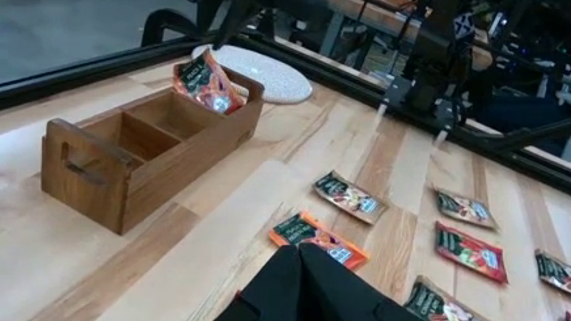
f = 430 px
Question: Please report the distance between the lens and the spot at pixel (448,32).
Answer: 642 millimetres

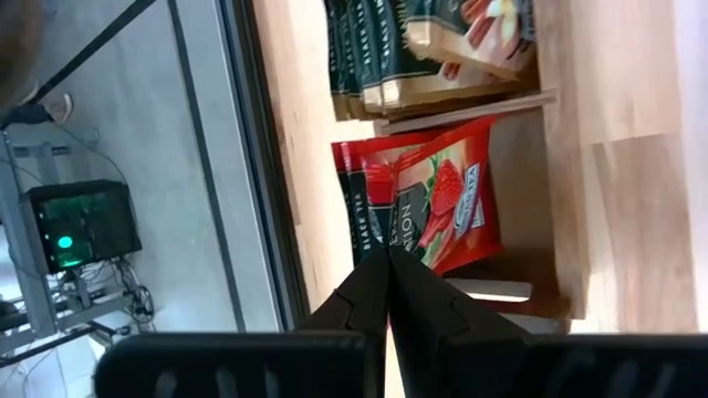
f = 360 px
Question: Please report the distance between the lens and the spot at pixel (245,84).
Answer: 261 millimetres

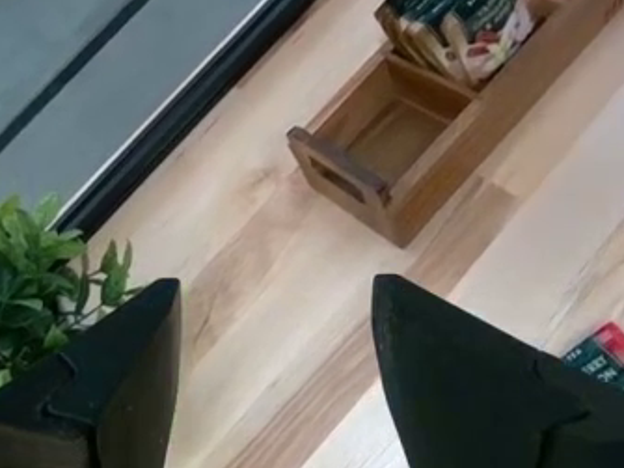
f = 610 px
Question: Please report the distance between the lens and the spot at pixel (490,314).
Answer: 337 millimetres

